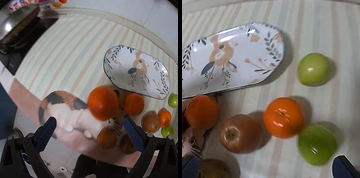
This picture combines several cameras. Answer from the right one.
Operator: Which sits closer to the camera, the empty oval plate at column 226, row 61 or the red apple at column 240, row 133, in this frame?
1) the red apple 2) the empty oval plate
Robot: 1
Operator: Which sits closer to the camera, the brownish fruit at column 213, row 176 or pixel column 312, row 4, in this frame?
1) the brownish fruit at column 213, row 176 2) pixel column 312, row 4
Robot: 1
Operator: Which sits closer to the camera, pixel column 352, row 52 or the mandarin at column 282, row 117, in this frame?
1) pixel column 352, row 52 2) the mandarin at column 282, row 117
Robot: 2
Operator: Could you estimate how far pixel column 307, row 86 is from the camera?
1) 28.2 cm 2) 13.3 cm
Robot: 1
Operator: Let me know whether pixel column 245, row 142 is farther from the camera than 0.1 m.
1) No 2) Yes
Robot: 2
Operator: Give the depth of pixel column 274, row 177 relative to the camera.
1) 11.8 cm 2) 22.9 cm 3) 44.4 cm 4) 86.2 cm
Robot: 2
